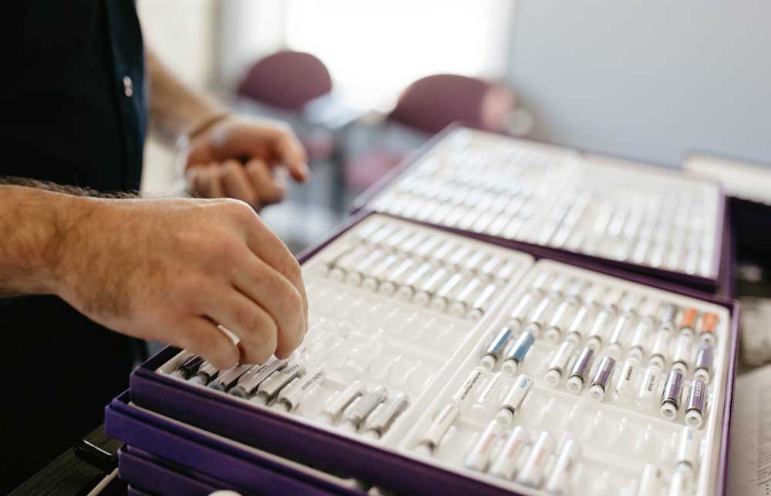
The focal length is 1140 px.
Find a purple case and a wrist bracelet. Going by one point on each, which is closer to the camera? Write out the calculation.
Purple case: pixel (564, 253), depth: about 104.9 cm
Wrist bracelet: pixel (200, 128), depth: about 127.4 cm
Comparison: 104.9 < 127.4
Closer: purple case
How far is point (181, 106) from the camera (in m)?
1.306
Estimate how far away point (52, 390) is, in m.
1.030
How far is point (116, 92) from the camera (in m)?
1.085
